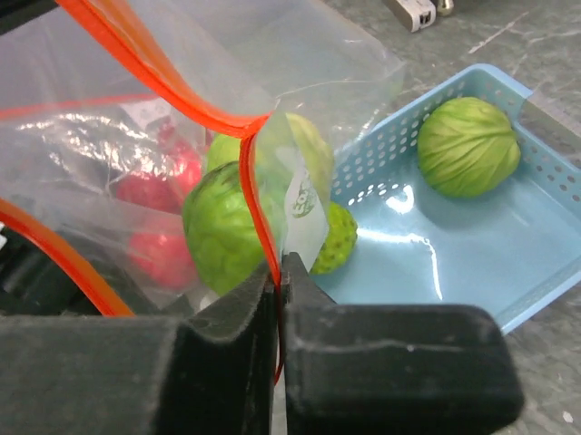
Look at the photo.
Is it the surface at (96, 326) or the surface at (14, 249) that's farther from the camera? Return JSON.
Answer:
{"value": "surface at (14, 249)"}
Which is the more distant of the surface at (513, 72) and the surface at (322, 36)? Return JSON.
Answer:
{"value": "surface at (322, 36)"}
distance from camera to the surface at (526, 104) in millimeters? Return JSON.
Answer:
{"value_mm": 334}
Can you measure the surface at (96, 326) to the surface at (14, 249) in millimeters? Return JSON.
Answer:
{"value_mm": 341}
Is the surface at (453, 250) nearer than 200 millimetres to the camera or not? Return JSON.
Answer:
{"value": false}
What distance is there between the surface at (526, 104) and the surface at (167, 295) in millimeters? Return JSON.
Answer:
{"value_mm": 407}
